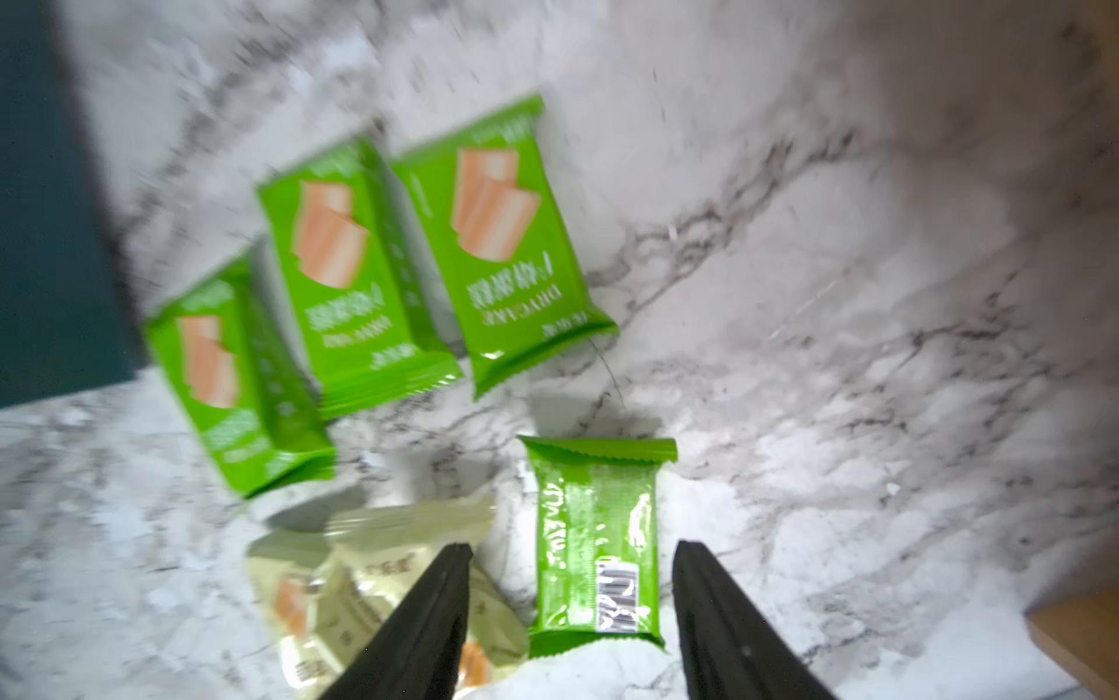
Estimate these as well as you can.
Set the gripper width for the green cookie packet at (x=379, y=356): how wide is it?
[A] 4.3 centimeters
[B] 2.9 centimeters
[A] 4.3 centimeters
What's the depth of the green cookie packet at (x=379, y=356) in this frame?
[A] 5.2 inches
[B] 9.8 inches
[A] 5.2 inches
